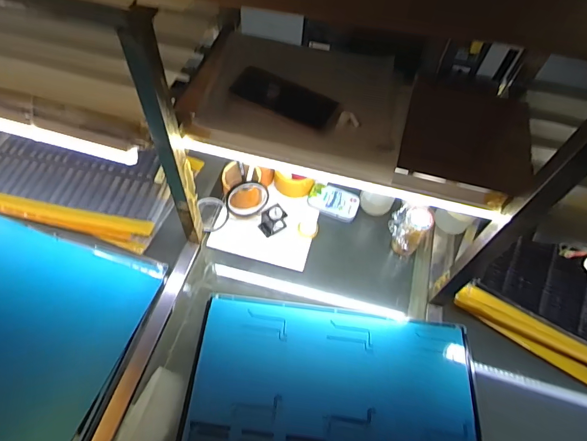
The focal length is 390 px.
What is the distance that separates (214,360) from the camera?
2.318 feet

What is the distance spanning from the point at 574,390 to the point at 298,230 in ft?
2.63

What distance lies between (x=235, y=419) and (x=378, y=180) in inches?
18.51

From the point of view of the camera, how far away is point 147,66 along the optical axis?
45.3 centimetres

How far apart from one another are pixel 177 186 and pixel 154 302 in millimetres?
261

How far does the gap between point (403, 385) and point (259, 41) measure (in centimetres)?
67.4

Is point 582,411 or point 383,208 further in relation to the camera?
point 582,411

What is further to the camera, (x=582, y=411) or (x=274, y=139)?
(x=582, y=411)

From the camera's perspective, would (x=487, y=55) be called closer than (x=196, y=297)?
No

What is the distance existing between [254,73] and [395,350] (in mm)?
552

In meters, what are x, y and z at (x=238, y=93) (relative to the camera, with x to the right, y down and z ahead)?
(-0.087, -0.198, 0.596)

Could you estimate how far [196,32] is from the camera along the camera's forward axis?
2.360ft

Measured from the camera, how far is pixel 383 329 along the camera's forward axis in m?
0.76

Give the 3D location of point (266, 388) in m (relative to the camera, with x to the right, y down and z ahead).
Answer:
(-0.050, 0.302, 0.689)

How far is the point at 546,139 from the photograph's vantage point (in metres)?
0.59

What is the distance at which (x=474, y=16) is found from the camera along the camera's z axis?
5.299ft

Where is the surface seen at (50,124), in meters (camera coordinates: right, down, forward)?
(-0.383, -0.152, 0.587)

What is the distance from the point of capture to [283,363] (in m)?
0.71

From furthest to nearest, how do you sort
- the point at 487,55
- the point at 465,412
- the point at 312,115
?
the point at 487,55, the point at 465,412, the point at 312,115

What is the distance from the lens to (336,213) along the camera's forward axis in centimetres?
88.6

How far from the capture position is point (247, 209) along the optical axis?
84.8 centimetres

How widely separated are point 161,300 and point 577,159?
0.70 meters

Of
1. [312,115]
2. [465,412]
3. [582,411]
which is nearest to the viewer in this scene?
[312,115]
